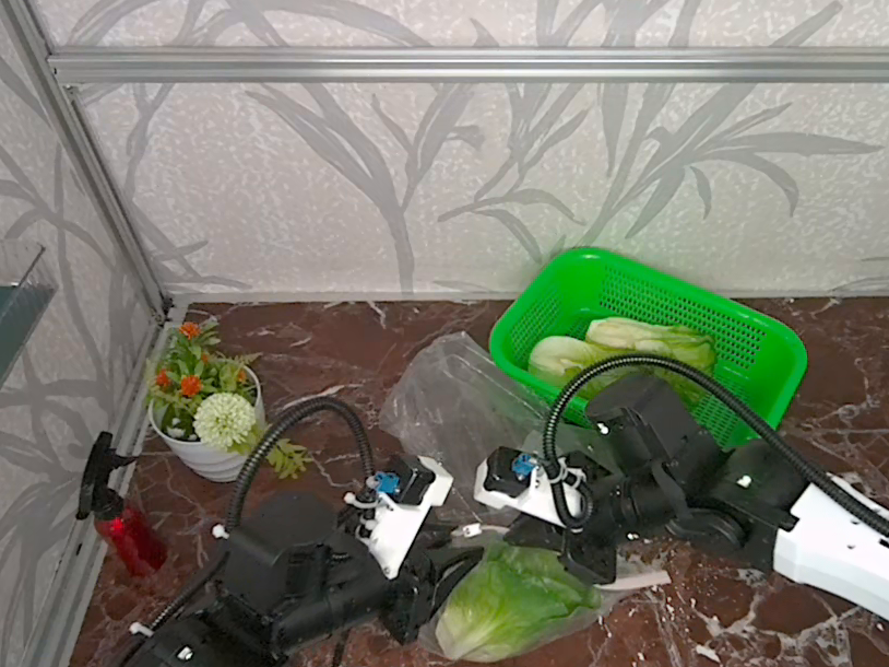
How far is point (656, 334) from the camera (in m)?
1.08
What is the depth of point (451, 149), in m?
1.08
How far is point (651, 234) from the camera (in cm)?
118.9
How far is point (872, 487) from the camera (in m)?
1.02
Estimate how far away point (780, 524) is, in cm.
52.1
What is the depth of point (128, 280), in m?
1.19
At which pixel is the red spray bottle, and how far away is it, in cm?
(140, 549), 91.6 cm
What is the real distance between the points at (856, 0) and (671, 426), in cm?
64.5
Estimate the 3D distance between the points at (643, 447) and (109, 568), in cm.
69.5
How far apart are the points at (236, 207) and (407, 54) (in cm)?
35.1
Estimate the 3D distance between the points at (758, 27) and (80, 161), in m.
0.86
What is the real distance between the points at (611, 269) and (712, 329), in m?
0.17
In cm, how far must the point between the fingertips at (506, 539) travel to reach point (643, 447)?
20.2
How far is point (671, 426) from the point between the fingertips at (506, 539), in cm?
22.7
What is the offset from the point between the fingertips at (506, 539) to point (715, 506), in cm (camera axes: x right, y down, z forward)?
14.3, -6.3, -19.2
